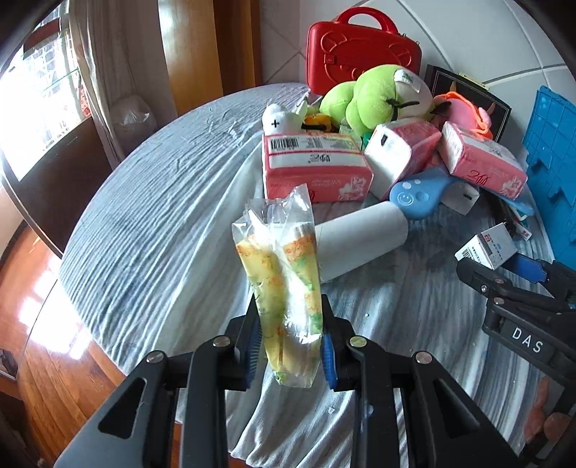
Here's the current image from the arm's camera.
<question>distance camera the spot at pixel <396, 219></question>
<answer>It's 17.8 cm away.</answer>
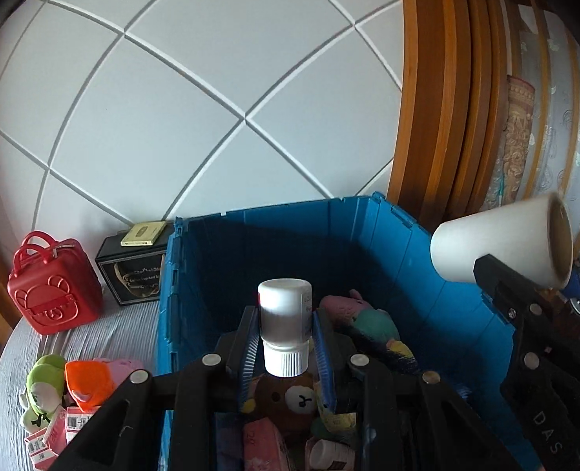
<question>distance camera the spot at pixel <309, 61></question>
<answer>It's 50.5 cm away.</answer>
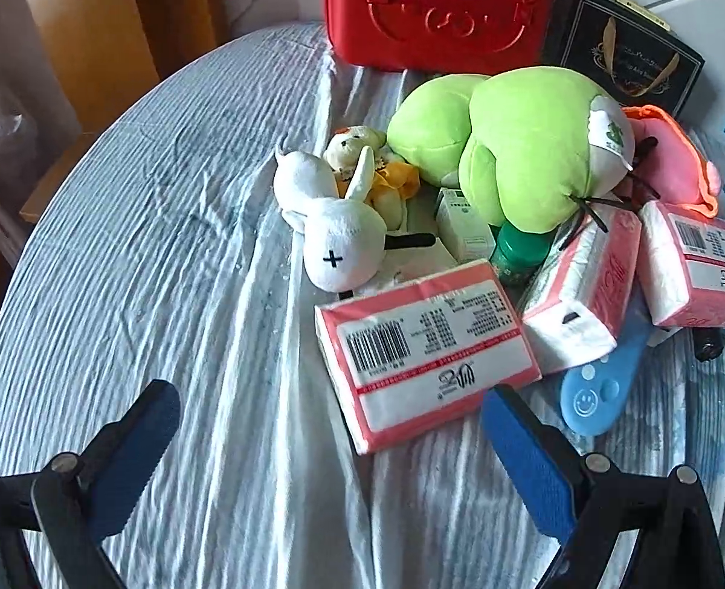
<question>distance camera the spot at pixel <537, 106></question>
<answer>It's 18.9 cm away.</answer>
